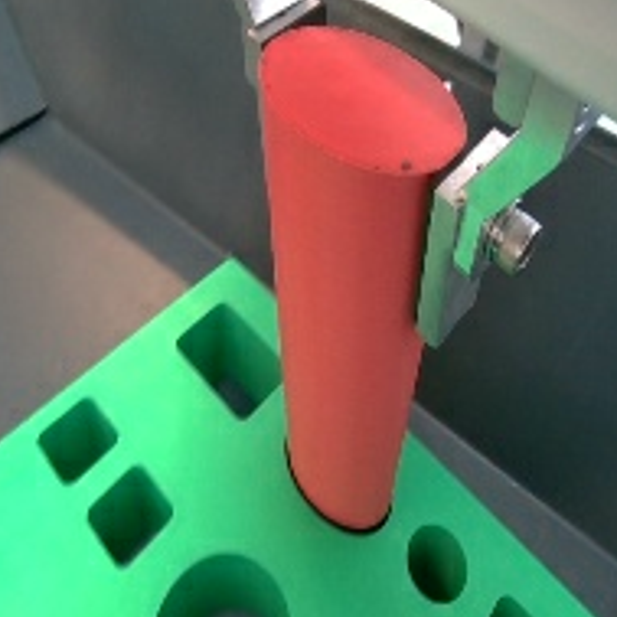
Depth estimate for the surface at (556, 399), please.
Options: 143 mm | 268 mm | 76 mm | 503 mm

268 mm

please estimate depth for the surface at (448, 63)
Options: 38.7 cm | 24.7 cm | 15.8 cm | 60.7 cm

24.7 cm

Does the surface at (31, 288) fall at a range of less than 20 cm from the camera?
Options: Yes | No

No

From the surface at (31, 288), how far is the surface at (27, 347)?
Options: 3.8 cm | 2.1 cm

3.8 cm

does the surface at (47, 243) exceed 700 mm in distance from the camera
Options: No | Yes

No

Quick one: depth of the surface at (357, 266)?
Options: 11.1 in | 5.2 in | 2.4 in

5.2 in

